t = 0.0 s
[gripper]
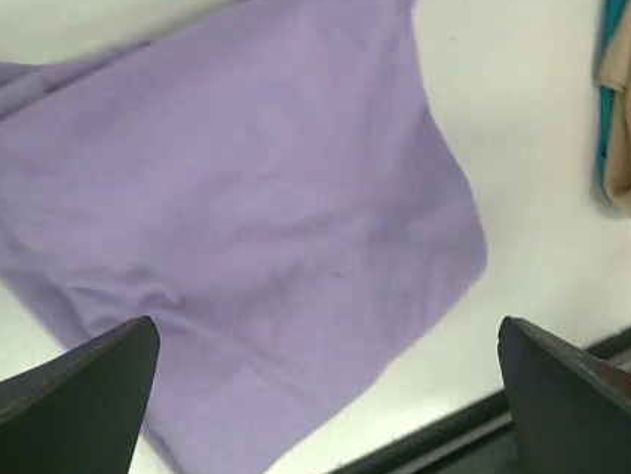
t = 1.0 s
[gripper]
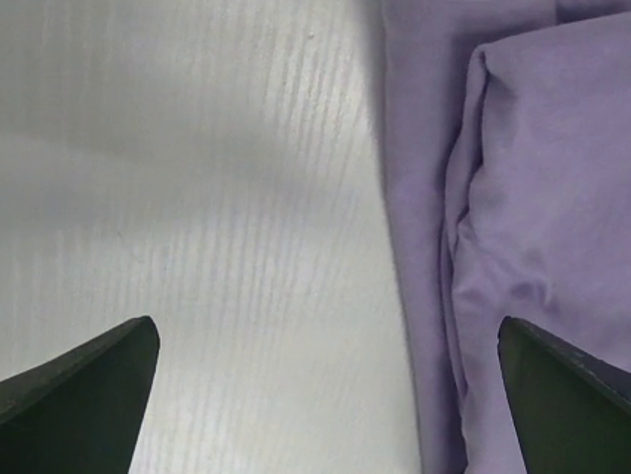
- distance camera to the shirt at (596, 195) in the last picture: 20.4 centimetres.
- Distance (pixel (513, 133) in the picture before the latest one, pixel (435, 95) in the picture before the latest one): 8.0 centimetres.
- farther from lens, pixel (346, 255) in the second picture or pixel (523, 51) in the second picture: Pixel (346, 255) in the second picture.
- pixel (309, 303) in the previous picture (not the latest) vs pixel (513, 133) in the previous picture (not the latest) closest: Pixel (309, 303) in the previous picture (not the latest).
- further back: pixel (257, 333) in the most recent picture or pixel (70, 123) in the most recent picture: Pixel (257, 333) in the most recent picture.
